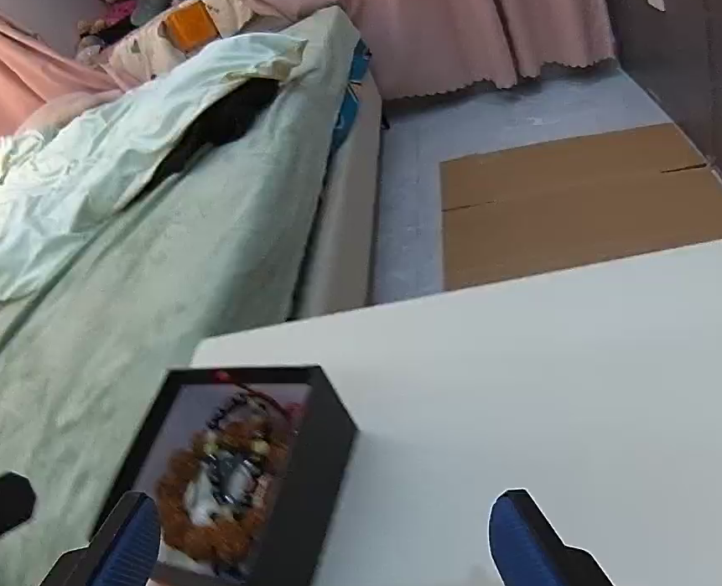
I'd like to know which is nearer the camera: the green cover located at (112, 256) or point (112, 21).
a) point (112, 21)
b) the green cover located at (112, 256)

b

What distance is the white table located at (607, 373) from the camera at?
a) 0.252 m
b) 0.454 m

a

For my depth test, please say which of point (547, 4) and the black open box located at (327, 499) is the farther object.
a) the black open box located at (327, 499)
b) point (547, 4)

b

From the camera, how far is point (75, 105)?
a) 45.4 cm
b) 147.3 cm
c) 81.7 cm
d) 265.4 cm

b

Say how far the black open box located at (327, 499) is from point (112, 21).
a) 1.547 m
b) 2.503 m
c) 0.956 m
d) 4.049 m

b

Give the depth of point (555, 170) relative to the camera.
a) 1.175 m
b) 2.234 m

a

